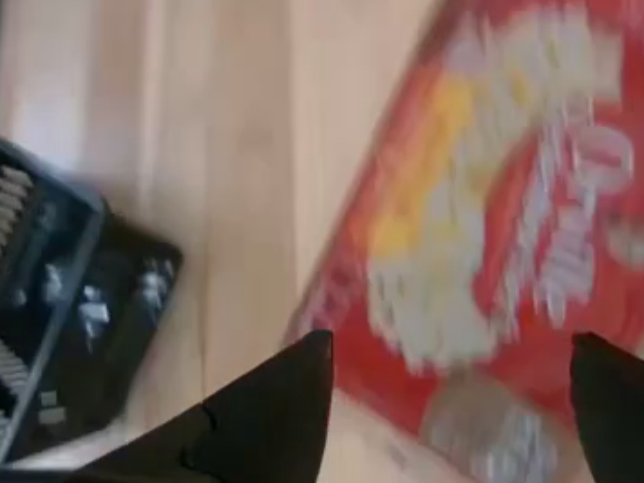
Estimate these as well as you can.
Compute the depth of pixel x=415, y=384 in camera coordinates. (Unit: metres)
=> I'd estimate 0.186 m.
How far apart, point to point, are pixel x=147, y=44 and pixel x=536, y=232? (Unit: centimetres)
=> I'd say 23.9 cm.
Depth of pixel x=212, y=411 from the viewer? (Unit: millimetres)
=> Maybe 73 mm.
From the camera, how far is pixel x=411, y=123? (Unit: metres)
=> It's about 0.205 m away.
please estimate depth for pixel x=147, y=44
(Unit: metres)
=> The camera is 0.323 m from pixel x=147, y=44.
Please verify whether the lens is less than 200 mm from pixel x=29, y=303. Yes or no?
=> no
